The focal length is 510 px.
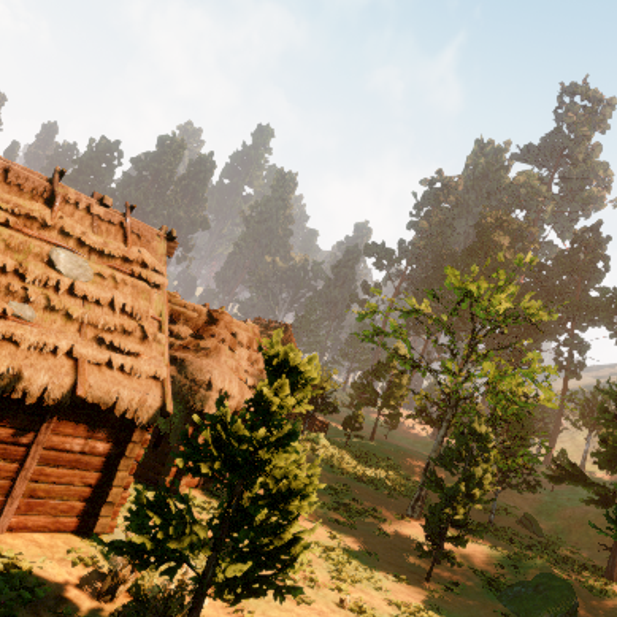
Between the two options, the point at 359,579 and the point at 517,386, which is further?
the point at 517,386

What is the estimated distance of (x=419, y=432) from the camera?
64049 millimetres

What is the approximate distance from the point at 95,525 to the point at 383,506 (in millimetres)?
16621

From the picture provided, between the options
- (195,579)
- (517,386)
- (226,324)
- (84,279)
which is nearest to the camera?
(195,579)

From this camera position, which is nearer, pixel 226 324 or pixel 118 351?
pixel 118 351

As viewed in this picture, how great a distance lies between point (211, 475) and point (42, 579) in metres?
5.11

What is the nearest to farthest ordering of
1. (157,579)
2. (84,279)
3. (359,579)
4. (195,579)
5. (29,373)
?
1. (195,579)
2. (29,373)
3. (157,579)
4. (84,279)
5. (359,579)

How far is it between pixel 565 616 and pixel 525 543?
11439mm

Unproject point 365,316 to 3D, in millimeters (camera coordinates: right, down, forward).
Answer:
(3409, 499, 28695)

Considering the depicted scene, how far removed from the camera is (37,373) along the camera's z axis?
11.7 metres

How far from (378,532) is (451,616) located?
713 cm

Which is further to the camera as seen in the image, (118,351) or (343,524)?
(343,524)

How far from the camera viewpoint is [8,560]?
11011mm

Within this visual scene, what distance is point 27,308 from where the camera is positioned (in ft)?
40.5

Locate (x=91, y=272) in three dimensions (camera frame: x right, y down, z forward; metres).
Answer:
(-5.42, -0.91, 14.10)

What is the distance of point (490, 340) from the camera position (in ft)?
197

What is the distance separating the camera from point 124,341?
528 inches

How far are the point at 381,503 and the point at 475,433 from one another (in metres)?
8.02

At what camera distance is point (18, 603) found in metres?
10.0

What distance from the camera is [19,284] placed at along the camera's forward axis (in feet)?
41.3

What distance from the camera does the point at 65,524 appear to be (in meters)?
12.9

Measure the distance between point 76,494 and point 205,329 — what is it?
27.3 ft

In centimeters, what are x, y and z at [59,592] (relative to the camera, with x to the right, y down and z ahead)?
(-474, 557, 1072)
